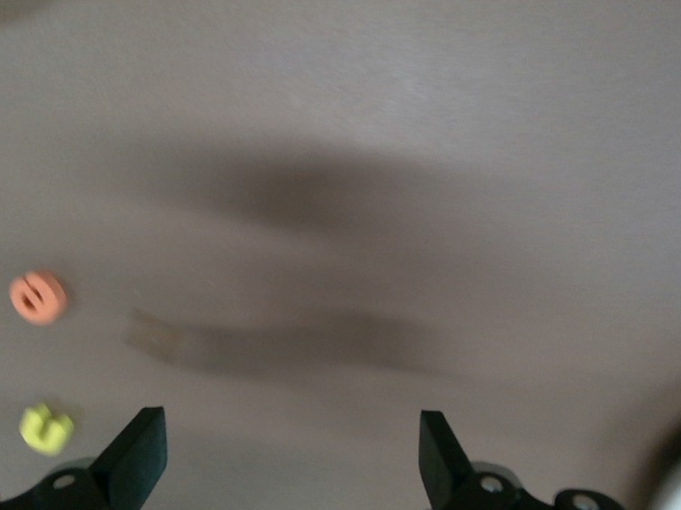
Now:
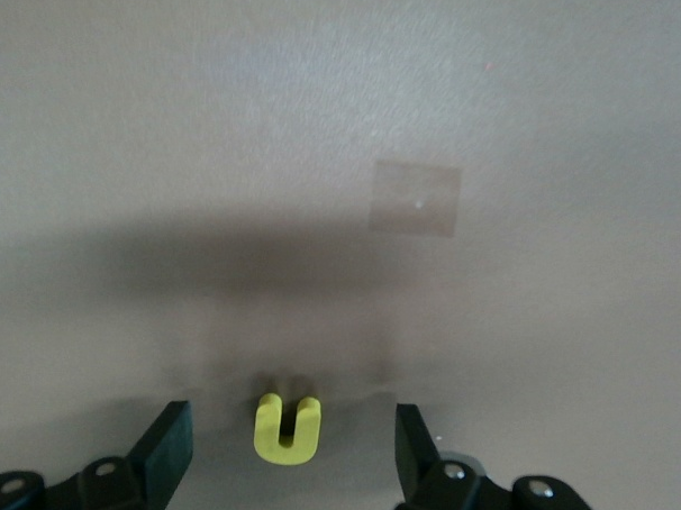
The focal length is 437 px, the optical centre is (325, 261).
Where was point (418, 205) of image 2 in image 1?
[154, 338]
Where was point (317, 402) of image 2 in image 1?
[67, 422]
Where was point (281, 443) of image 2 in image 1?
[38, 436]
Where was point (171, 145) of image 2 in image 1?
[15, 250]
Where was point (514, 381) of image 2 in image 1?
[190, 455]
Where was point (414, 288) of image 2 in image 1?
[141, 382]
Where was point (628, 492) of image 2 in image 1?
out of view
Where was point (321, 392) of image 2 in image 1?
[73, 416]
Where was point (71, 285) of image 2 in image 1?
out of view
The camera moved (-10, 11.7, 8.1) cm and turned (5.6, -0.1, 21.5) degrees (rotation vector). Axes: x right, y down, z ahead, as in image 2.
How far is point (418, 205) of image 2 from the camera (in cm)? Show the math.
In image 1: (154, 338)
Lens distortion: small
Without the rotation = (154, 338) rotated by (-5.6, 0.1, -21.5) degrees = (199, 441)
Shift in y = 441 - 205 = 236 px
Pixels from centre = 441 - 261 = 180 px
Depth = (focal length * move down - pixels from centre * move ahead) / shift = (437 * 11.7 - 180 * 8.1) / 236 = (5112.9 - 1458) / 236 = 3654.9 / 236 = 15.5 cm
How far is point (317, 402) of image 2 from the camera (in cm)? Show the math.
In image 1: (67, 422)
Lens distortion: small
Without the rotation = (67, 422) rotated by (-5.6, 0.1, -21.5) degrees = (143, 561)
Shift in x = 143 - 317 = -174 px
Pixels from centre = 143 - 325 = -182 px
Depth = (focal length * move right - pixels from centre * move ahead) / shift = (437 * (-10) - (-182) * 8.1) / (-174) = (-4370 - (-1474.2)) / (-174) = -2895.8 / (-174) = 16.6 cm
